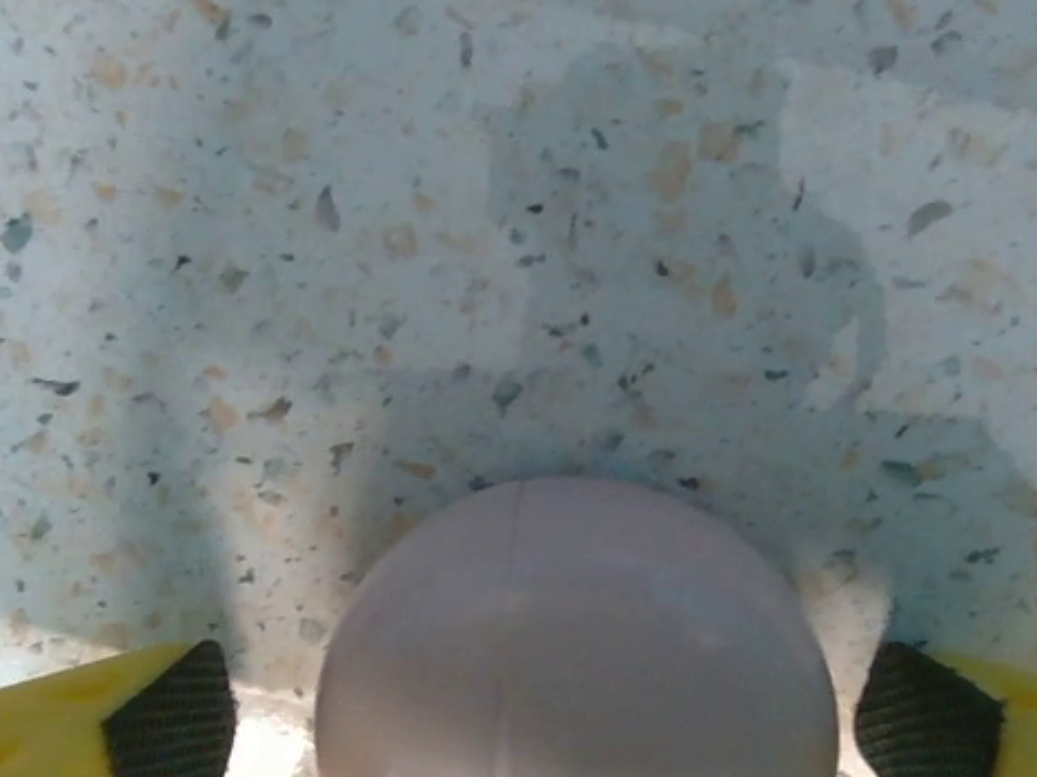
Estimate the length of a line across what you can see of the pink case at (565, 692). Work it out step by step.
Real size ~ 4.7 cm
Opposite edges: (319, 692), (833, 692)
Apparent size = 833 - 319 = 514 px
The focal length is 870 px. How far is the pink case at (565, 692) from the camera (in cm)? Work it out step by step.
Distance from the camera = focal length * real size / apparent size = 870 * 4.7 / 514 = 8.0 cm
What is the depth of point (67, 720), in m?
0.072
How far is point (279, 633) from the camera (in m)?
0.098
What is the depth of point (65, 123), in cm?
8.8
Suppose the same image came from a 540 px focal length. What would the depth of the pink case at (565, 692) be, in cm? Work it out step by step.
Distance from the camera = focal length * real size / apparent size = 540 * 4.7 / 514 = 4.9 cm
